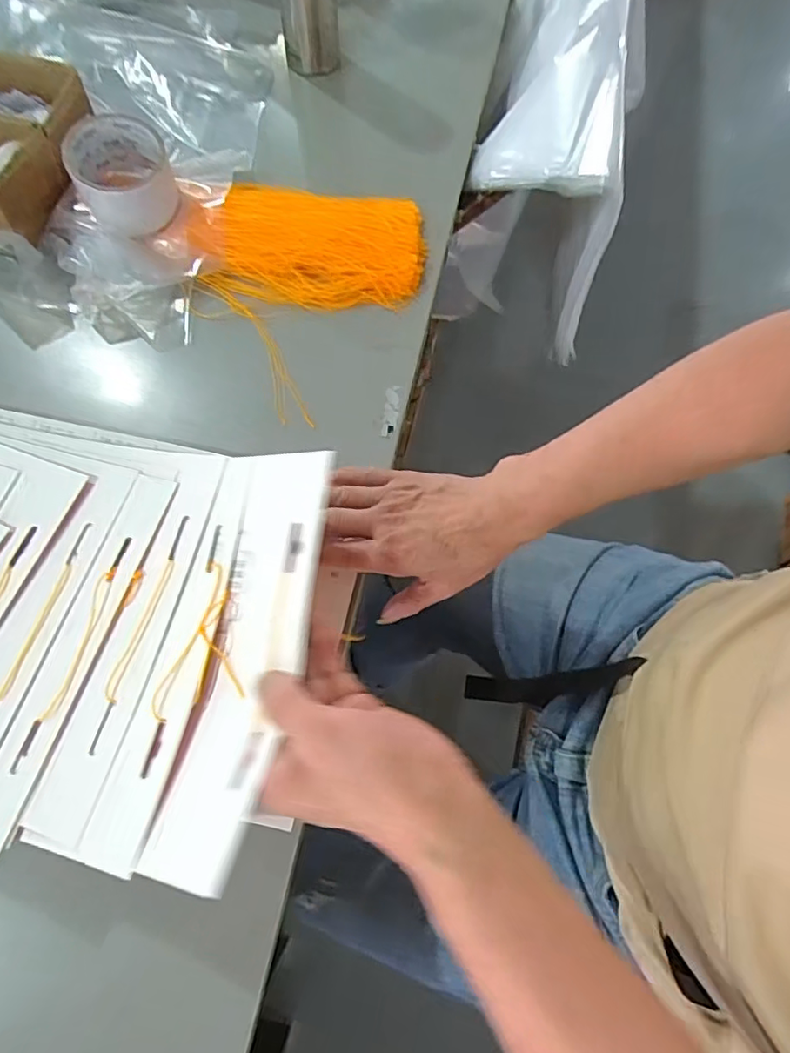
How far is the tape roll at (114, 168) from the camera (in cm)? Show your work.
Edge pixels: (121, 114), (121, 237)
Real size: about 11.2 cm
Size in the image = 237 - 114 = 123 px
Focal length: about 560 px
Depth = focal length * real size / size in the image = 560 * 11.2 / 123 = 51.0 cm
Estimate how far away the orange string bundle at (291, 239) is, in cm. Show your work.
Edge pixels: (185, 238), (426, 261)
Real size: about 23.2 cm
Size in the image = sqrt((426 - 185)^2 + (261 - 238)^2) = 242 px
Depth = focal length * real size / size in the image = 560 * 23.2 / 242 = 53.7 cm
